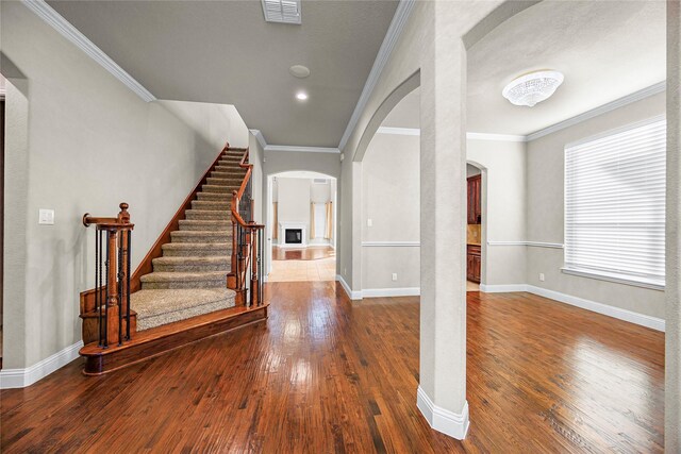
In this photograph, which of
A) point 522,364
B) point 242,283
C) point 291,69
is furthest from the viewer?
point 242,283

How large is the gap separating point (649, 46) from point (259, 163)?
4981 mm

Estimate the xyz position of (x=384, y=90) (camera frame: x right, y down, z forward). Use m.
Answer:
(0.40, -1.24, 2.51)

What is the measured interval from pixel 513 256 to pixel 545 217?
835 millimetres

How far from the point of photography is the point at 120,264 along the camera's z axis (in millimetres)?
2354

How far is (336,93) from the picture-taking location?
331 centimetres

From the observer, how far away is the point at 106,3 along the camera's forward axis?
2.04 meters

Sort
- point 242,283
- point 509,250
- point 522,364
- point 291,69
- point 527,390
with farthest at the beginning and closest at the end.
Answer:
point 509,250
point 242,283
point 291,69
point 522,364
point 527,390

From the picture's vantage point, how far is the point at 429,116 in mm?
1646

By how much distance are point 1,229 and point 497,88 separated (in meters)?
5.09

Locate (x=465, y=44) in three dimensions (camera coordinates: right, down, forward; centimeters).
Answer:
(69, -100, 151)

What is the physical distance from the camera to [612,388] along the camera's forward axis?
203 centimetres

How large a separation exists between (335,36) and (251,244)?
2460 millimetres

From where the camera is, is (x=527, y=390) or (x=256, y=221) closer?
(x=527, y=390)

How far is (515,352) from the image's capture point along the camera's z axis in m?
2.59

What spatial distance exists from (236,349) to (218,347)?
0.20m

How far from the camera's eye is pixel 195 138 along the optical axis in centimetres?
485

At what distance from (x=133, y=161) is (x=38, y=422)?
8.39ft

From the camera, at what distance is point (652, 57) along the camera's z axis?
2.62 meters

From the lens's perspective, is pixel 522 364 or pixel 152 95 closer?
pixel 522 364

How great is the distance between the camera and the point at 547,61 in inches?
106

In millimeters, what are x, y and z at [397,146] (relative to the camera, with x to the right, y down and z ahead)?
(959, -1362, 4648)

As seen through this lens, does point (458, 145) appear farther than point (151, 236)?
No
